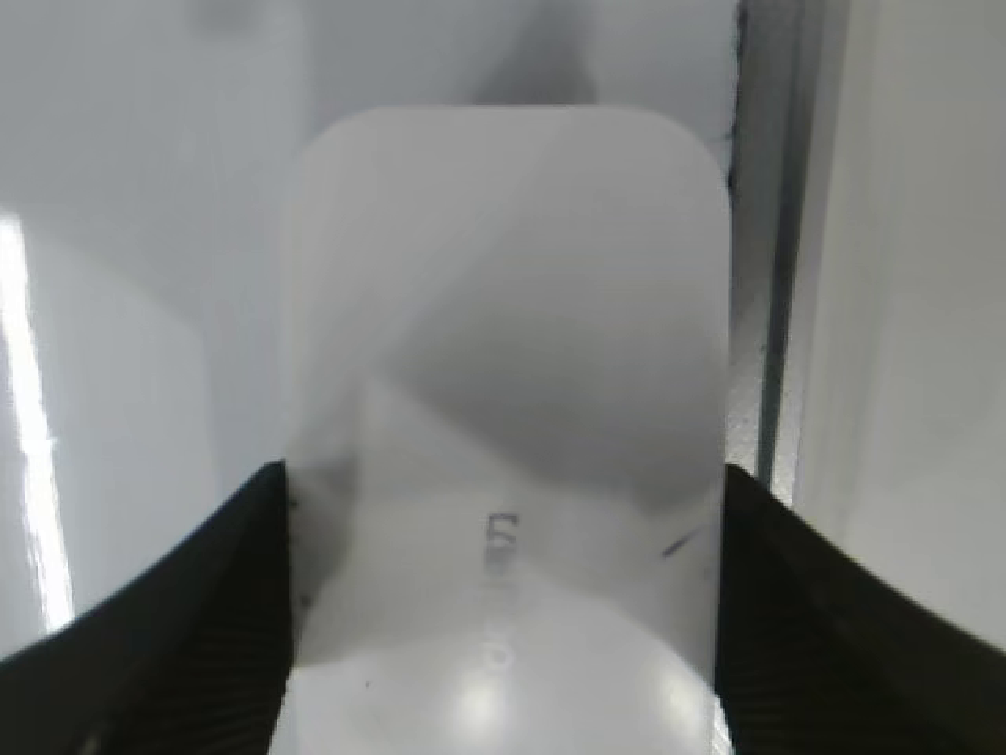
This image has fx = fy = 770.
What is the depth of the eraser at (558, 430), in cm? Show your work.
Physical size ≈ 5.7 cm
Edges: (293, 430), (723, 430)
Size in pixels = 723 - 293 = 430 px
Depth = focal length × physical size / size in pixels = 770 × 5.7 / 430 = 10.2 cm
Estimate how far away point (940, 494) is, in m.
0.171
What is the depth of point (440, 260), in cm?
10.0
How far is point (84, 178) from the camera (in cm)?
14.7
